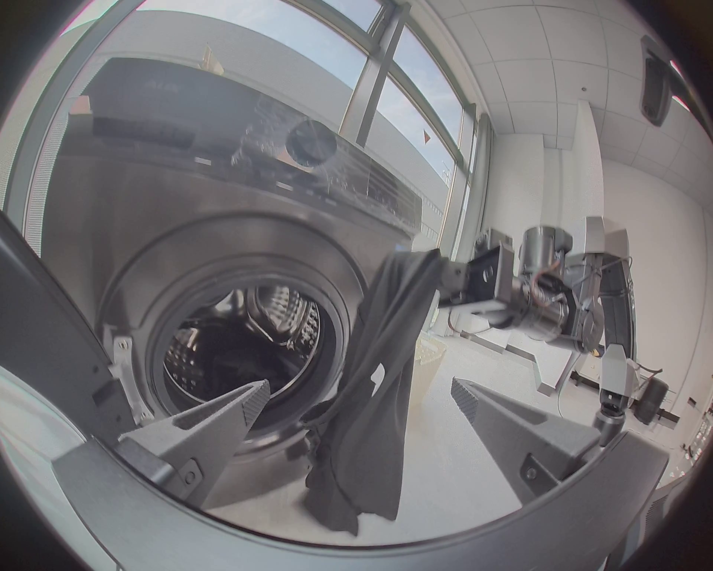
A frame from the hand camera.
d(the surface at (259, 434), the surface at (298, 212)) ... 39.1 centimeters
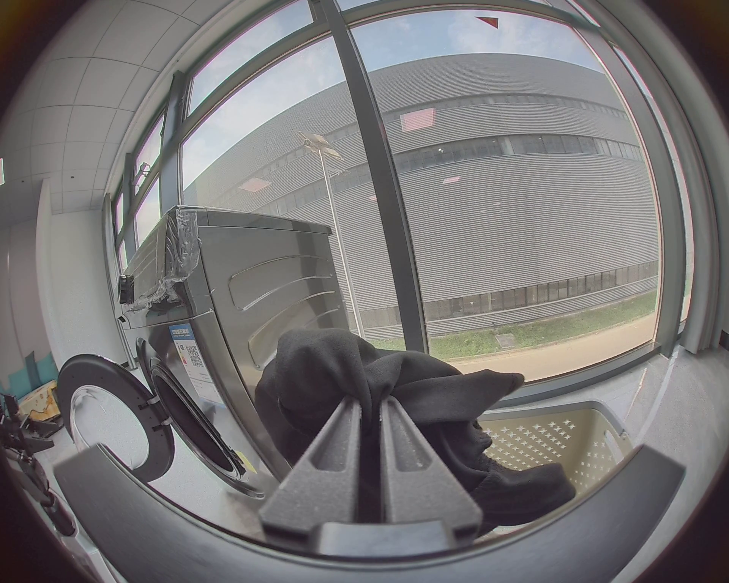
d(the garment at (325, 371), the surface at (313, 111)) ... 109.1 centimeters
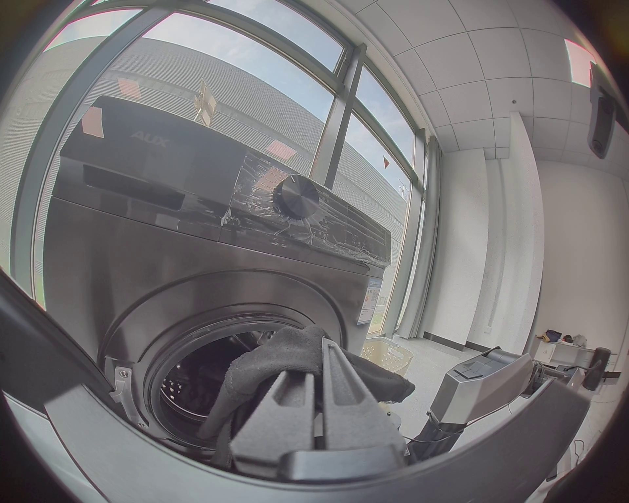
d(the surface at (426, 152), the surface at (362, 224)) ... 275.9 centimeters
